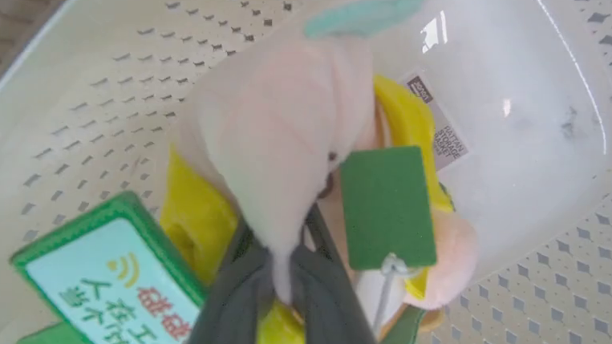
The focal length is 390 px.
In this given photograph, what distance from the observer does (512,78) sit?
220 mm

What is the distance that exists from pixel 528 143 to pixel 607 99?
0.141 ft

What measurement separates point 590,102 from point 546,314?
4.59 inches

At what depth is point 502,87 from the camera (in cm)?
22.2

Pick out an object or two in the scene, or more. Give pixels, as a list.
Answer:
- plush toy (281, 131)

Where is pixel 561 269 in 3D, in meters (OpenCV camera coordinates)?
(0.138, 0.053, 0.214)

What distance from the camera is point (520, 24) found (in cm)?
20.9

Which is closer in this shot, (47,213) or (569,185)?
(47,213)

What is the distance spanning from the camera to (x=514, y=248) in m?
0.24

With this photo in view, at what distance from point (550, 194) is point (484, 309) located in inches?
3.11

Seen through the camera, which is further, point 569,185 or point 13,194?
point 569,185

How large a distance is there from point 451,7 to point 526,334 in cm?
17.6

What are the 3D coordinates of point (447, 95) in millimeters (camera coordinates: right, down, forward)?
(80, -44, 227)

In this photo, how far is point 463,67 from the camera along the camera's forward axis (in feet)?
0.73

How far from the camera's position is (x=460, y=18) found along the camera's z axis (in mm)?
214

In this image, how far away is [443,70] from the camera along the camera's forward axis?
0.22 metres

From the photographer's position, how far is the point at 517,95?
223 millimetres
